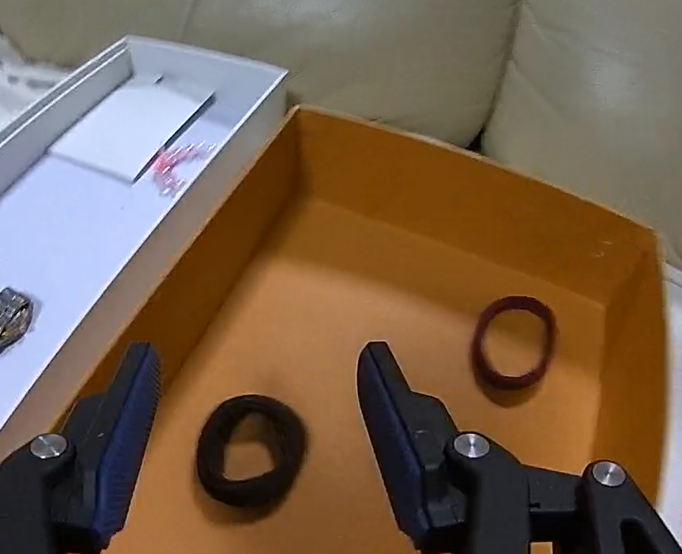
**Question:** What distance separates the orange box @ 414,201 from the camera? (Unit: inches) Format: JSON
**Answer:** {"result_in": 9.8}

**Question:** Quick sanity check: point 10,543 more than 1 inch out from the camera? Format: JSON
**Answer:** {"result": true}

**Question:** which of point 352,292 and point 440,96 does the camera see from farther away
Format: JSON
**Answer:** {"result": "point 440,96"}

